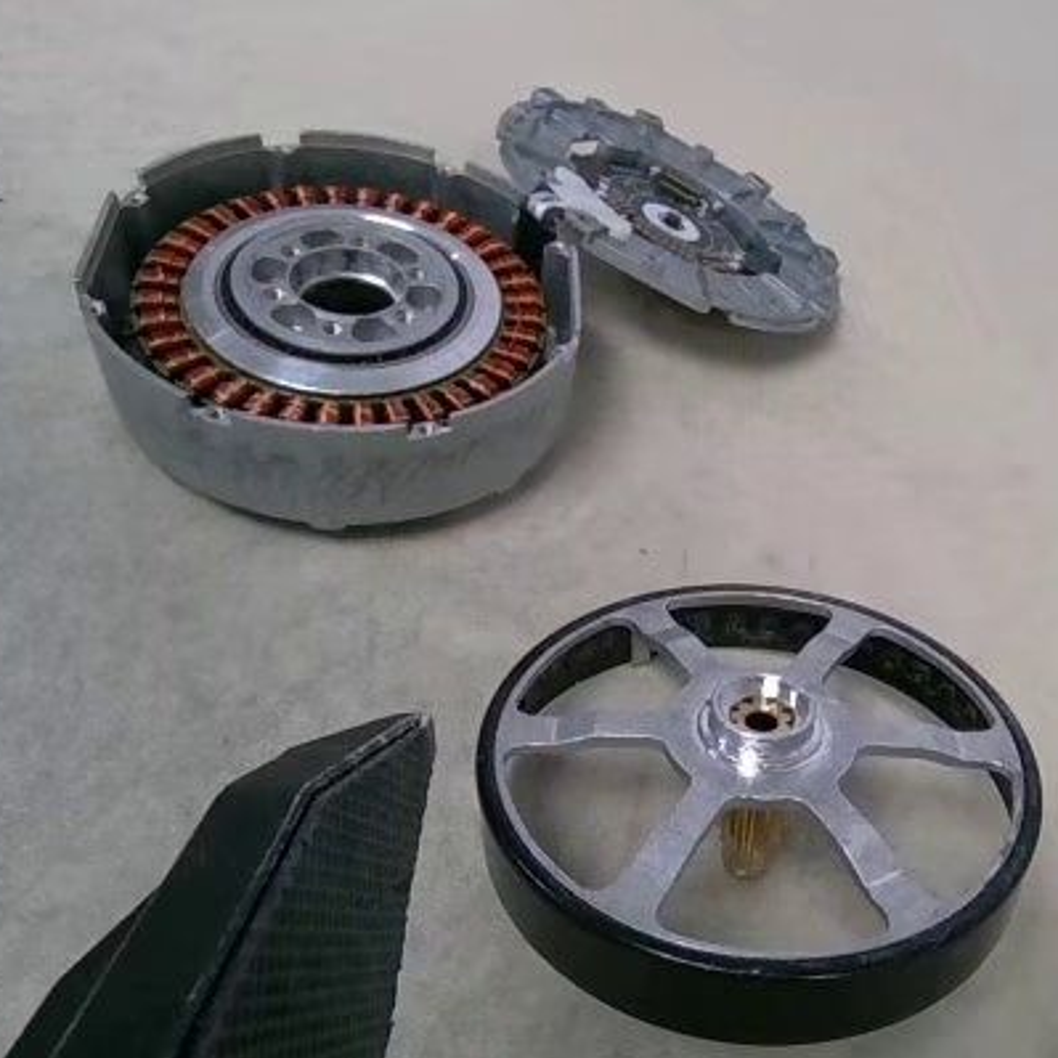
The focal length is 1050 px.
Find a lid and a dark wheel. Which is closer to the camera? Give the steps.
Lid: pixel (648, 202), depth ≈ 25.4 cm
Dark wheel: pixel (762, 741), depth ≈ 15.1 cm
Comparison: 15.1 < 25.4
Answer: dark wheel
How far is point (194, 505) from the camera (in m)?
0.186
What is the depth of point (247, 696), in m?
0.164
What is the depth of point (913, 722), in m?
0.182
